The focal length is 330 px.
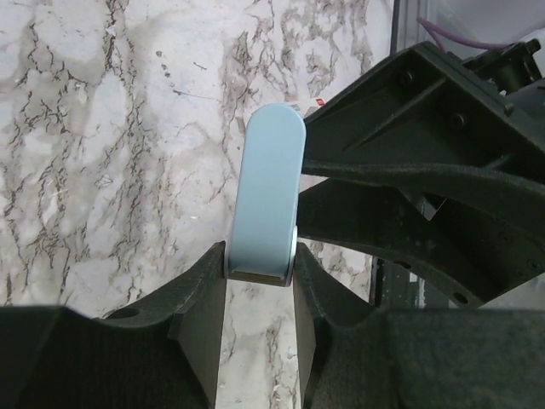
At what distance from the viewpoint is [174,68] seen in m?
0.284

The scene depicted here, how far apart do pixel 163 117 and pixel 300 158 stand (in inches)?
7.32

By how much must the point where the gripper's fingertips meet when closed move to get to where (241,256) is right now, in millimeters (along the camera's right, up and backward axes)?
(-6, 1, 25)

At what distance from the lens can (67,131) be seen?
0.230 metres

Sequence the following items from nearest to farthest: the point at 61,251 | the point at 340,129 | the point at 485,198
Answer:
the point at 485,198 < the point at 340,129 < the point at 61,251

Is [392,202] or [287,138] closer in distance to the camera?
[287,138]

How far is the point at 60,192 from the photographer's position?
0.221 metres

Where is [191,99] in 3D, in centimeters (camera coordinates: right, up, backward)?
(-7.3, 9.4, -28.8)

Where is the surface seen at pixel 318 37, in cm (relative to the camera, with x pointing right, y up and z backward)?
(5.1, 20.4, -39.6)

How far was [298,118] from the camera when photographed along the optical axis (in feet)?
0.408

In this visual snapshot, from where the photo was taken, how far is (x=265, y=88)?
1.099 feet

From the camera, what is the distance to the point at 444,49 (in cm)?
56.5

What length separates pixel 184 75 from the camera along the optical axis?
28.8 centimetres

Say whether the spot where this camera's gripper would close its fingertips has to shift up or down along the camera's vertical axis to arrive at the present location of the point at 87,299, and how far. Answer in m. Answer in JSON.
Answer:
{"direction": "down", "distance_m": 0.041}

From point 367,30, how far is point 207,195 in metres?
0.347

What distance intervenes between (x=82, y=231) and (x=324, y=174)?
0.577 feet

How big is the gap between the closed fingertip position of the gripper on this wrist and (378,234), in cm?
6.9

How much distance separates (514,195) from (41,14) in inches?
12.11

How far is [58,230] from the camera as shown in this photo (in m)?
0.215

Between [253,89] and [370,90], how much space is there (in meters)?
0.202

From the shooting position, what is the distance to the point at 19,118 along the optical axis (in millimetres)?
216

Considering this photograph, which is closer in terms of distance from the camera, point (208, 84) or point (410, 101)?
point (410, 101)

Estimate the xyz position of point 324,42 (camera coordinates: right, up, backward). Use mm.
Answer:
(59, 201, -400)

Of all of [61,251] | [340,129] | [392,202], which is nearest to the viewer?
[340,129]

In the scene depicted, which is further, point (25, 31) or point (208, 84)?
point (208, 84)

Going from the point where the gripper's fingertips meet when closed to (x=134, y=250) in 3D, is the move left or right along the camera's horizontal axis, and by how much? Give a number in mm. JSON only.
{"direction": "left", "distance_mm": 94}
